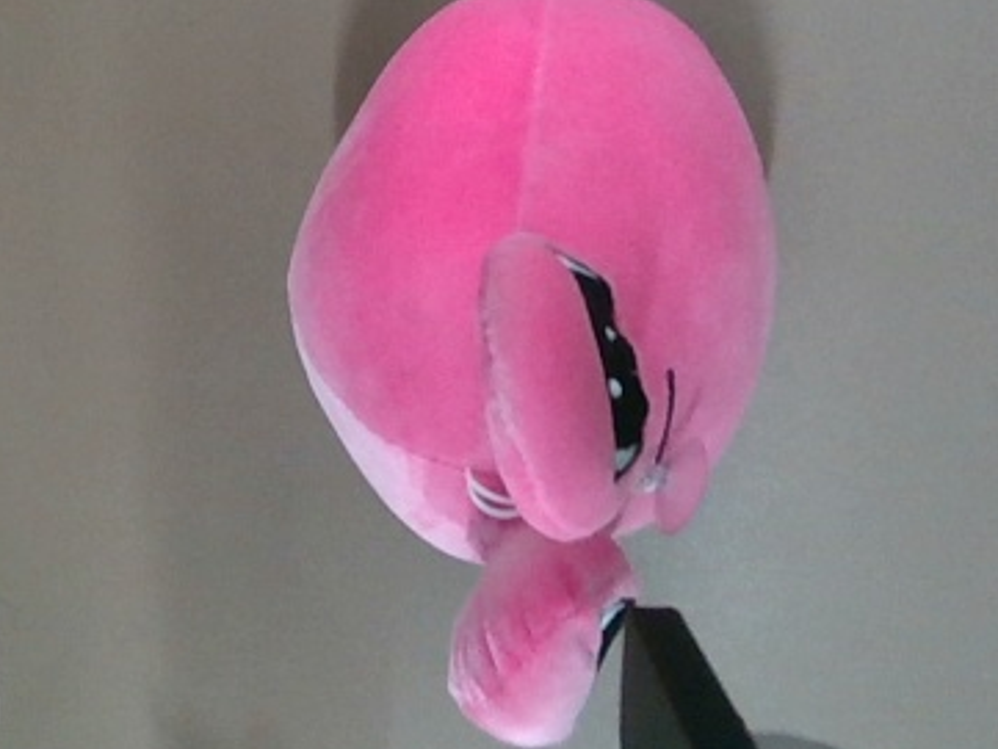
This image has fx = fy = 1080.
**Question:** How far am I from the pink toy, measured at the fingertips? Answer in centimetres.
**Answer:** I estimate 9.1 cm.

